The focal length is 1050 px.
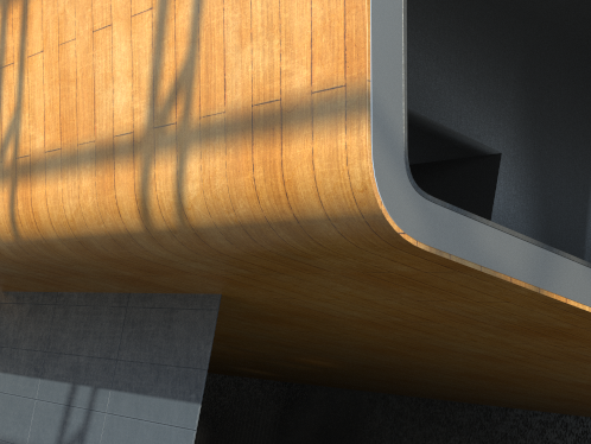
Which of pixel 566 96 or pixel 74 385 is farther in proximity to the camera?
pixel 566 96

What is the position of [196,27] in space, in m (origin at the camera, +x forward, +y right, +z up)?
(7.30, -0.69, 1.32)

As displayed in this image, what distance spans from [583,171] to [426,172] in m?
2.53

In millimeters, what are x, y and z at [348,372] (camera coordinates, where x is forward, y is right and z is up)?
(16420, 826, -2357)

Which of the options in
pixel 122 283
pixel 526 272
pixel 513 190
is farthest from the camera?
pixel 513 190

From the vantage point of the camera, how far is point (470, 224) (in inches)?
259

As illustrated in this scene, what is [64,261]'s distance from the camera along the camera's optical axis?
958cm

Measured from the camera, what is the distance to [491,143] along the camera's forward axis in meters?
16.0

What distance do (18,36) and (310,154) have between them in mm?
4128

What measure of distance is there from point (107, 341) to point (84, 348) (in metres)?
0.47

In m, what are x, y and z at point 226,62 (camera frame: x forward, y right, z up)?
(7.04, -0.47, 1.05)

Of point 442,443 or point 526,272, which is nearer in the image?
point 526,272

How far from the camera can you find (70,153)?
8627mm

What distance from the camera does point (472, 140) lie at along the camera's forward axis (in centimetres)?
1583

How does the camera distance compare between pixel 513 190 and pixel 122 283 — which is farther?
pixel 513 190

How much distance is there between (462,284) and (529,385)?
655cm

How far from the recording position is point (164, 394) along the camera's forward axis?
10.1 metres

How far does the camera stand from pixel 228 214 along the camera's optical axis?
280 inches

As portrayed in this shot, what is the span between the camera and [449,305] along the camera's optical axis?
26.7 ft

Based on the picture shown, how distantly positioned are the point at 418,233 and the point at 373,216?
0.31 metres

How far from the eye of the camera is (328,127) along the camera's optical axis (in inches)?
247

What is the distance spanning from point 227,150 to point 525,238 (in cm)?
201

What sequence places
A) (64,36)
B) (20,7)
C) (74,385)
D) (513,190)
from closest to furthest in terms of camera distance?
(64,36) → (20,7) → (74,385) → (513,190)
